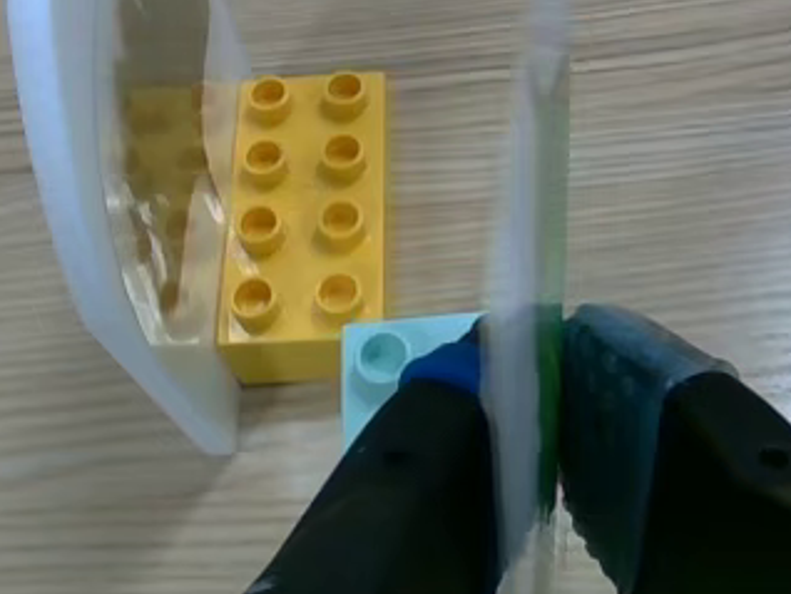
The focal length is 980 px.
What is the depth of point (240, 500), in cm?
19.4
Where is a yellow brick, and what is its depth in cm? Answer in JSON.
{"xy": [299, 224], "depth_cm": 19.3}
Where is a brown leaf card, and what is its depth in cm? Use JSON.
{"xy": [143, 70], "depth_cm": 14.8}
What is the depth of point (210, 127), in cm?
18.6
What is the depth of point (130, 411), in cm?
20.7
